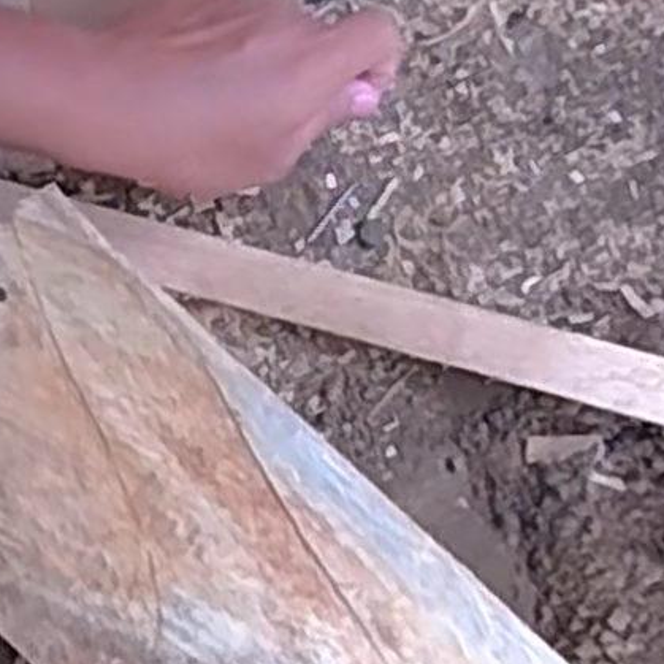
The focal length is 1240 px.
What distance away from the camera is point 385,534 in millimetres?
410

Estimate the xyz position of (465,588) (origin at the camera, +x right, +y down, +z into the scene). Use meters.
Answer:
(0.044, 0.085, 0.410)

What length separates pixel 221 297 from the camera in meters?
0.541

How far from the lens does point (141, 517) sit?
1.325 ft

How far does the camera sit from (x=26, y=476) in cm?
40.5

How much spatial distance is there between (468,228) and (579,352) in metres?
0.082

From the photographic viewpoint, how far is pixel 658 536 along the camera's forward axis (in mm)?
536

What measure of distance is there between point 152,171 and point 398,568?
17.0 centimetres

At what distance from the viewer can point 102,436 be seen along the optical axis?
409 millimetres

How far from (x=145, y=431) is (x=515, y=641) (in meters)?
0.141

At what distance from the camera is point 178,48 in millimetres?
461

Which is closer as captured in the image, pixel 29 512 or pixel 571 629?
pixel 29 512

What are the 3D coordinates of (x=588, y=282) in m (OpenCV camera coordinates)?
(0.115, -0.022, 0.557)

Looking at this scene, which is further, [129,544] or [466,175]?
[466,175]

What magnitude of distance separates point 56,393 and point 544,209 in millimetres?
256

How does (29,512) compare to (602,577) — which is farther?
(602,577)

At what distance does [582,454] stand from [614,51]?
193 millimetres

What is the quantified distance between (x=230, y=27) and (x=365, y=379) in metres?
0.166

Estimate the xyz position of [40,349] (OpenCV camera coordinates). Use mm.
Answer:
(-98, 6, 415)

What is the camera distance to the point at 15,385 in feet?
1.350

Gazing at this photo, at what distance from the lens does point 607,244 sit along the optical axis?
0.563 metres
